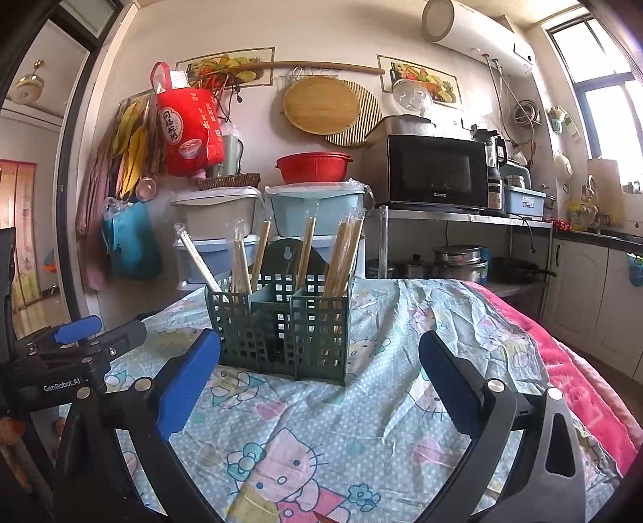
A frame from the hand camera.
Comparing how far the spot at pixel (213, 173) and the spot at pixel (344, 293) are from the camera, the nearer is the spot at pixel (344, 293).
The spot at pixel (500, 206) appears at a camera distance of 88 cm.
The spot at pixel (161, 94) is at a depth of 66 cm.
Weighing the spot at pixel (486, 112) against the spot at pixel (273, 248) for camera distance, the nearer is the spot at pixel (273, 248).
